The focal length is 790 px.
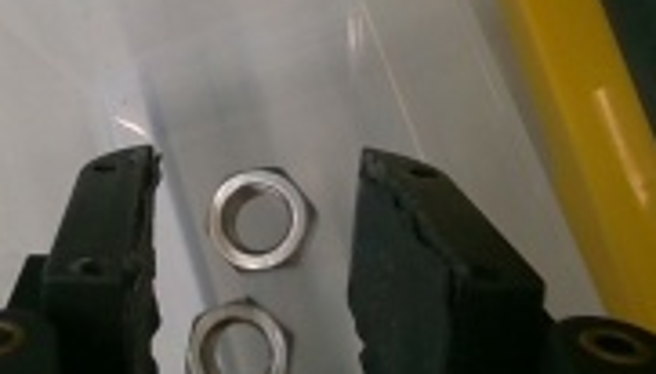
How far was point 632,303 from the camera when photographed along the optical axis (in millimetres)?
168

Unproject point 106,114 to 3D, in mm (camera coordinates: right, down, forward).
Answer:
(-58, -19, 202)

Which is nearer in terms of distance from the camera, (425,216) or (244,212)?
(425,216)

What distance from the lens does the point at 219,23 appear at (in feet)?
0.595

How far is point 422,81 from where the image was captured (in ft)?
0.632

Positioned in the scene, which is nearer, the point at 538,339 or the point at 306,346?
the point at 538,339

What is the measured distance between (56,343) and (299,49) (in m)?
0.148

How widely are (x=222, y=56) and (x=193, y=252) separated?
0.169 ft

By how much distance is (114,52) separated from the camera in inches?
7.05

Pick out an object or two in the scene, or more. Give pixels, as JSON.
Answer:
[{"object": "clear drawer", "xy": [27, 27]}]

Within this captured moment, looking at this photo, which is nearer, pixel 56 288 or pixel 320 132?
pixel 56 288

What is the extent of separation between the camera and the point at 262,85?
20.3 cm

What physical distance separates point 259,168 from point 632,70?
84 mm

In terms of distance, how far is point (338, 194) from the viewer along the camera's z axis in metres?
0.198

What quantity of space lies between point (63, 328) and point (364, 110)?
139 mm

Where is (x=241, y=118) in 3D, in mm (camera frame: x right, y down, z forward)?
(-23, -18, 201)

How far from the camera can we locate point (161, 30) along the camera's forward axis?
17.5 cm

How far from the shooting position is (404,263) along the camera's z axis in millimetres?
90
